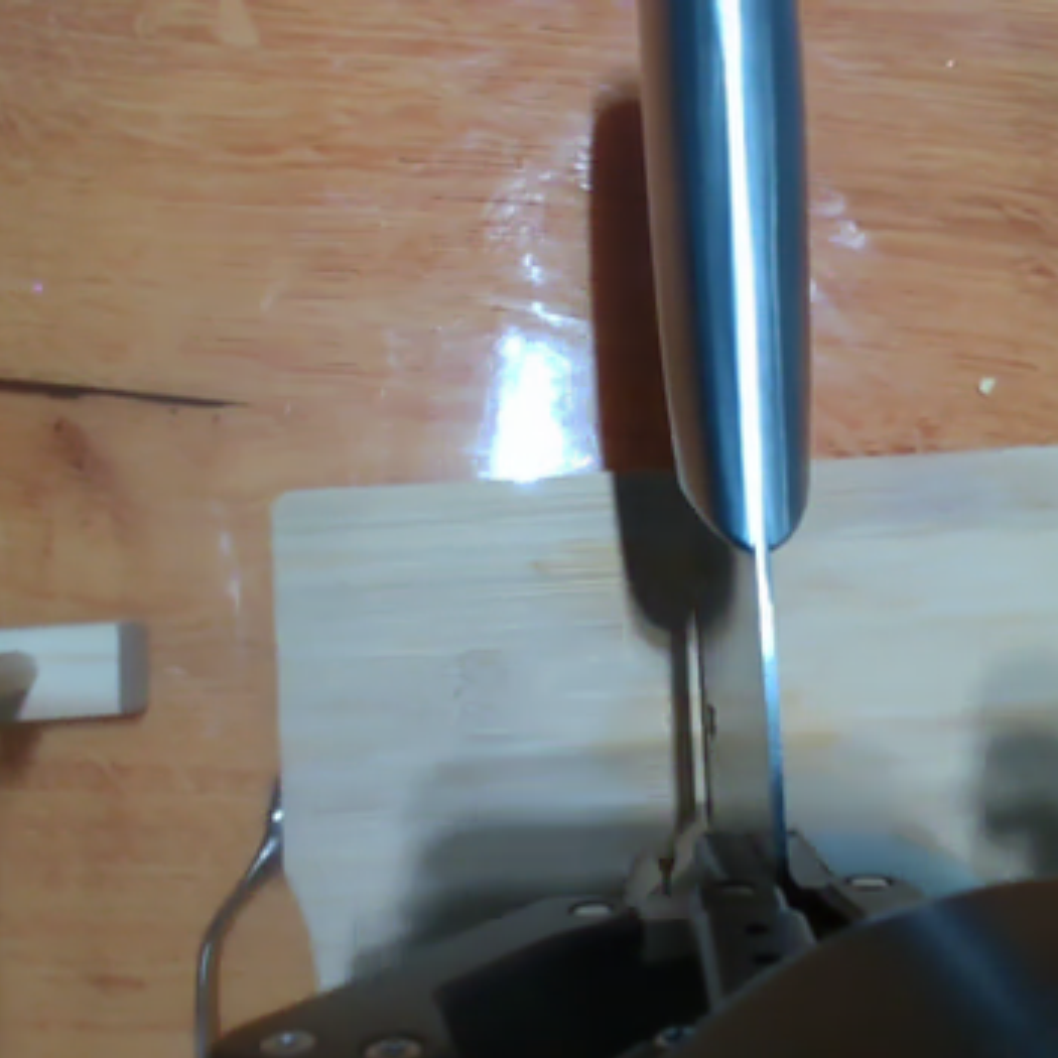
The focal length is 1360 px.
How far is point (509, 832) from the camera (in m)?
0.28
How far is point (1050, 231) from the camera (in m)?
0.31
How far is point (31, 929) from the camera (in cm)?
29.7
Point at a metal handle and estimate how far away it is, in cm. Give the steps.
Location: (726, 346)
Edge pixels: (657, 277), (805, 270)
Apparent span = √((805 − 657)² + (277 − 270)²) = 148 px
Physical span ≈ 1.9 cm
Distance = focal length × physical span / apparent span = 1360 × 1.9 / 148 = 17.5 cm
